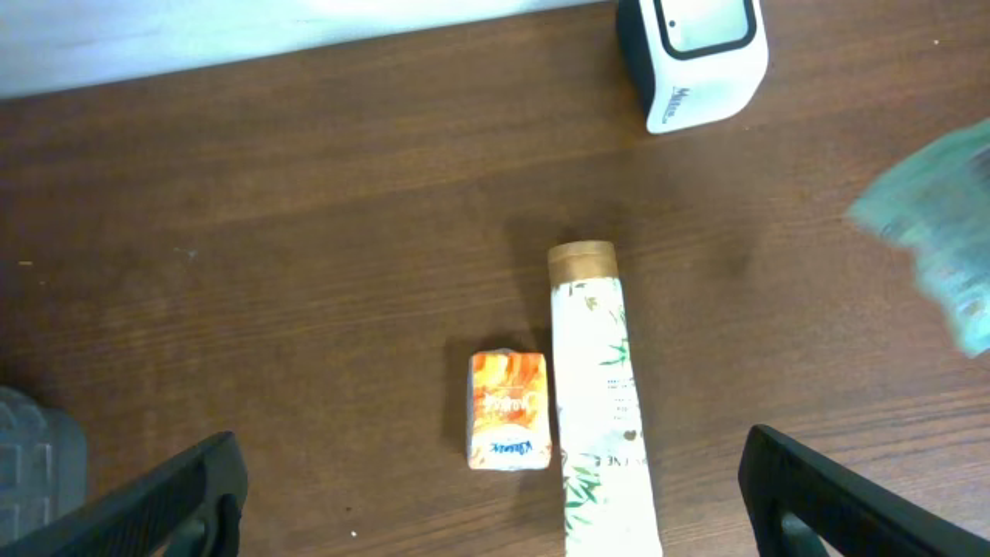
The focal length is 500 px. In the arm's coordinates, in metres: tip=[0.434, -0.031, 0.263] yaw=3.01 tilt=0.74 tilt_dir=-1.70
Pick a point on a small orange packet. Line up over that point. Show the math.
Small orange packet: at (511, 446)
Spot straight below the gripper: (494, 437)
Gap right in the picture: about 0.011 m
Gap up in the picture: about -0.006 m
Picture right, in the arm's axes = (cos(yaw), sin(yaw)) = (cos(3.01), sin(3.01)) = (-0.991, 0.131)
Picture up, in the arm's axes = (-sin(yaw), cos(yaw)) = (-0.131, -0.991)
Move = gap right * picture right + gap up * picture up = 0.011 * (-0.991, 0.131) + (-0.006) * (-0.131, -0.991) = (-0.010, 0.007) m
New position = tip + move = (0.434, -0.031) + (-0.010, 0.007) = (0.424, -0.024) m
Distance to move = sqrt((-0.010)^2 + 0.007^2) = 0.012 m
Lined up to begin with (within 0.02 m)? 0.012 < 0.02, so yes
